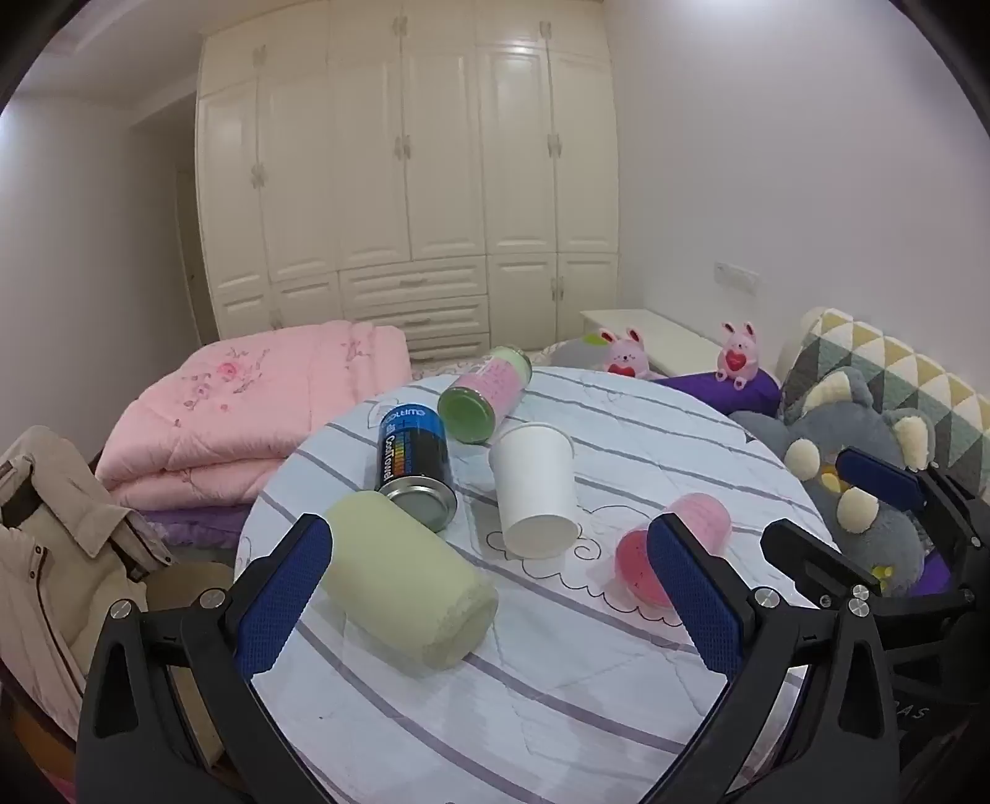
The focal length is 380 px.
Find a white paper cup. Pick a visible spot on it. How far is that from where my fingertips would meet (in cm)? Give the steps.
Where the fingertips would meet: pixel (485, 506), depth: about 13.1 cm
White paper cup: pixel (531, 459), depth: about 28.0 cm
Forward = object depth - fingertip depth = 28.0 - 13.1 = 14.9 cm
Right of the fingertips: about 3.3 cm
Down from the fingertips: about 0.4 cm
Distance = sqrt(forward^2 + right^2 + down^2) = sqrt(14.9^2 + 3.3^2 + 0.4^2) = 15.3 cm
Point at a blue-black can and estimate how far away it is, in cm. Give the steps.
Pixel: (414, 459)
Edge pixels: (377, 475), (450, 463)
Apparent size = sqrt((450 - 377)^2 + (475 - 463)^2) = 74 px
Physical size: about 5.8 cm
Depth = focal length * physical size / apparent size = 380 * 5.8 / 74 = 29.8 cm
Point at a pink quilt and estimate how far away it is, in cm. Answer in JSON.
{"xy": [208, 433], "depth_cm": 71.7}
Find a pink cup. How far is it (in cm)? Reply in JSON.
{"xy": [706, 517], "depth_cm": 21.5}
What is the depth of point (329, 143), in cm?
148.3
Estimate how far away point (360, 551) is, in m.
0.193
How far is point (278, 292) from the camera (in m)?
1.789
